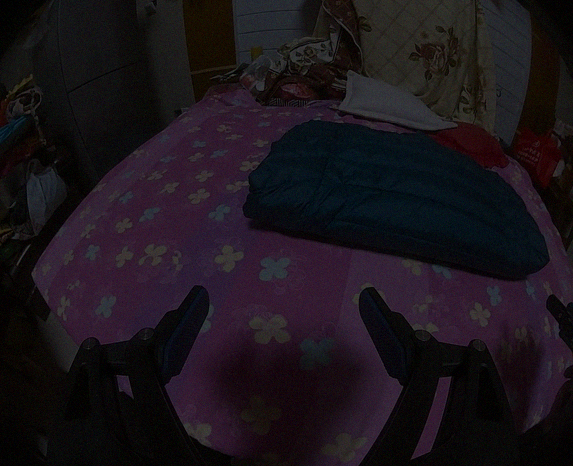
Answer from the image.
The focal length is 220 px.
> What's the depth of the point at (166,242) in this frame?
30.0 cm
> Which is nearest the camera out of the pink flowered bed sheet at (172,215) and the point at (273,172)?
the point at (273,172)
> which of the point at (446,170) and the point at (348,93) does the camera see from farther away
the point at (348,93)
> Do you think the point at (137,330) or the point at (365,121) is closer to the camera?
the point at (137,330)
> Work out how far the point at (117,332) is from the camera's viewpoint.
20.1 cm
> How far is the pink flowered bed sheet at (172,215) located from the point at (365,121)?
62.5 cm
